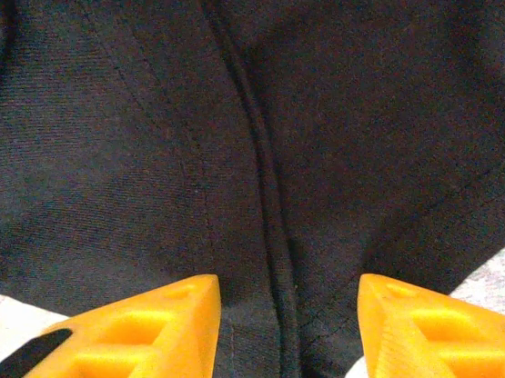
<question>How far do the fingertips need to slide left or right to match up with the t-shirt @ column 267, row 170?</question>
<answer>left 0.5cm</answer>
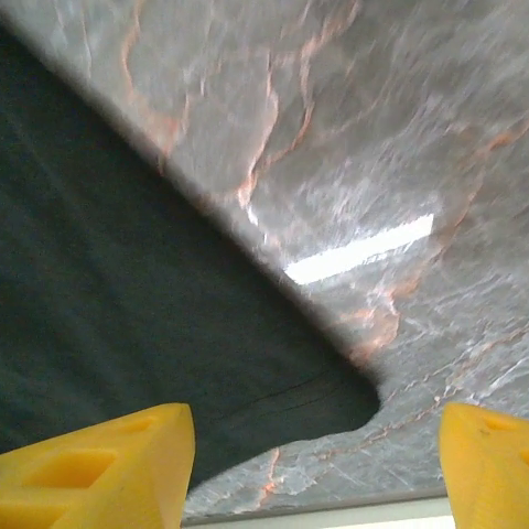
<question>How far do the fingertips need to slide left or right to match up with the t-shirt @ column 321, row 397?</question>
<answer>right 0.2cm</answer>
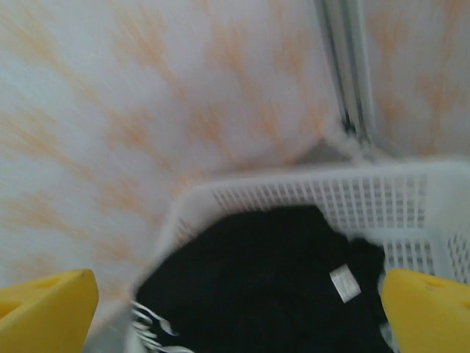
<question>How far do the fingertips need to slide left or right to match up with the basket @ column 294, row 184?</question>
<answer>right 6.5cm</answer>
